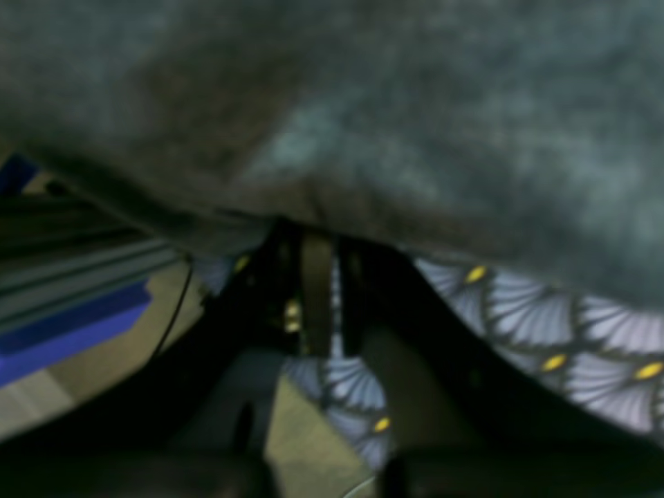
Could you figure out which of the spot at 651,434 and the spot at 92,335 is farther away?
(A) the spot at 651,434
(B) the spot at 92,335
Answer: B
For my depth test, please say which of the spot at 21,173 and the spot at 141,245 is the farther object.
(A) the spot at 141,245
(B) the spot at 21,173
Answer: A
I'd like the distance from the camera to the spot at 319,447.
(A) 590 mm
(B) 974 mm
Answer: B
